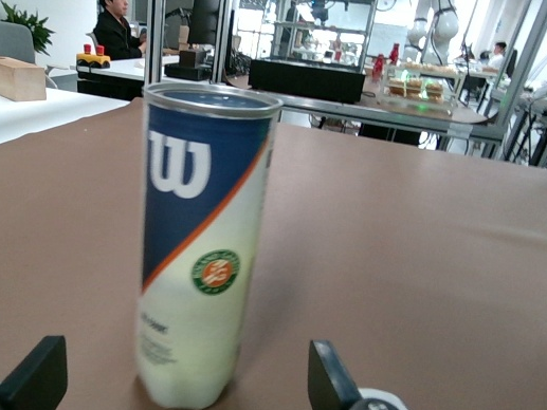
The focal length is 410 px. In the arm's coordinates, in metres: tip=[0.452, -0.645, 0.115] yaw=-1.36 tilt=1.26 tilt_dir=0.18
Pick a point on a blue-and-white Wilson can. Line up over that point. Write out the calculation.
Blue-and-white Wilson can: pixel (208, 131)
Going straight down, the gripper lands: below the picture
Error right in the picture ~ 0.001 m
Error up in the picture ~ 0.069 m
Picture right, in the arm's axes = (cos(yaw), sin(yaw)) = (cos(-1.36), sin(-1.36)) = (0.209, -0.978)
Picture up, in the arm's axes = (-sin(yaw), cos(yaw)) = (0.978, 0.209)
Move = error right * picture right + error up * picture up = 0.001 * (0.209, -0.978) + 0.069 * (0.978, 0.209) = (0.068, 0.013) m
Target = tip + move = (0.452, -0.645) + (0.068, 0.013) = (0.520, -0.632) m
Length of the move = sqrt(0.068**2 + 0.013**2) = 0.069 m
Lined up before moving (within 0.02 m)? 0.069 >= 0.02, so no
